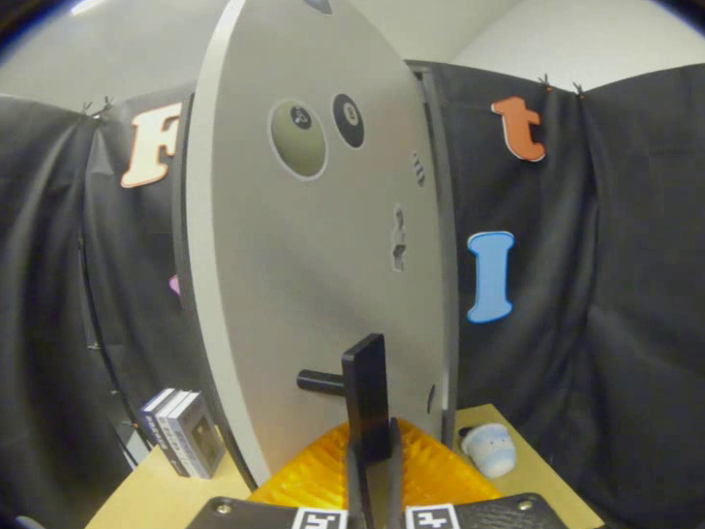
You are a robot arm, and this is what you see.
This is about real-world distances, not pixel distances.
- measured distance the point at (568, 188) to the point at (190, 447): 57in
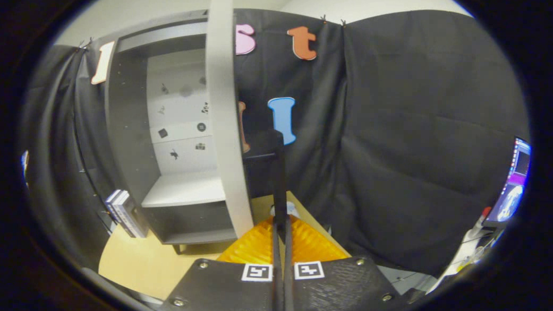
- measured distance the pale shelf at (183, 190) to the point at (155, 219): 7in
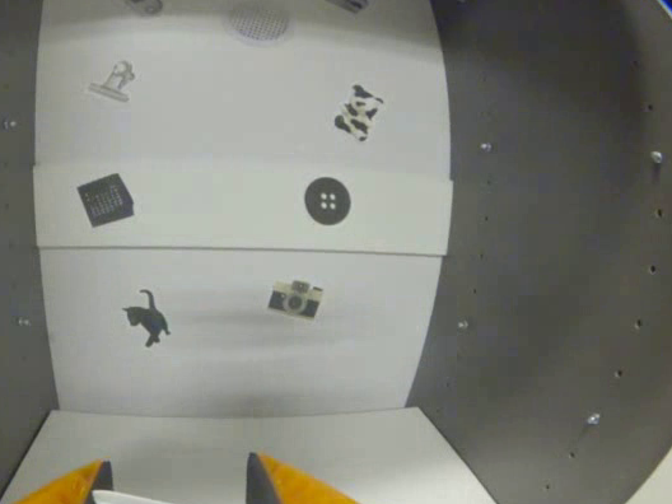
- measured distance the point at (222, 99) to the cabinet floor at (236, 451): 12in
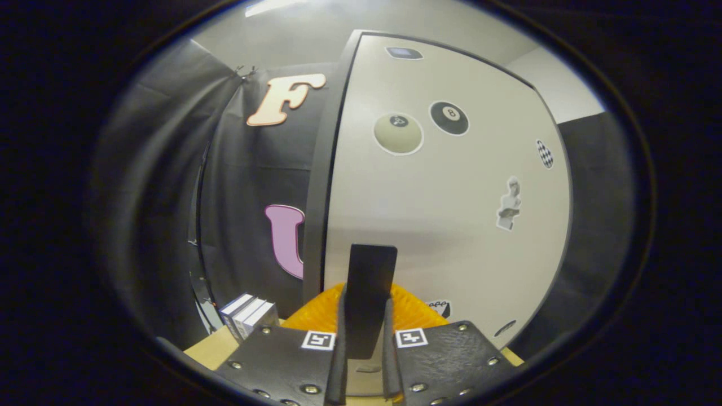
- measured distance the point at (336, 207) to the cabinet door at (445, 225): 4in
